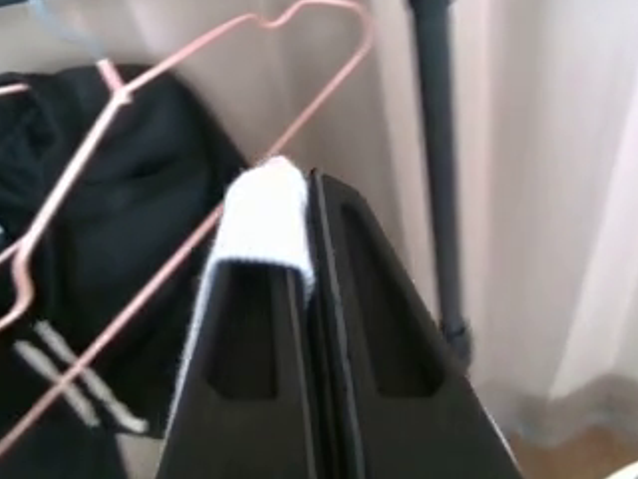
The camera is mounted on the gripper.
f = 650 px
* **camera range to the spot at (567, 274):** 911mm
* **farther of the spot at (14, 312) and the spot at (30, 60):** the spot at (30, 60)
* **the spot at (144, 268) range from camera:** 574mm
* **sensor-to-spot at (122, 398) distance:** 617mm
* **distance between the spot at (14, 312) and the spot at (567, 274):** 707mm
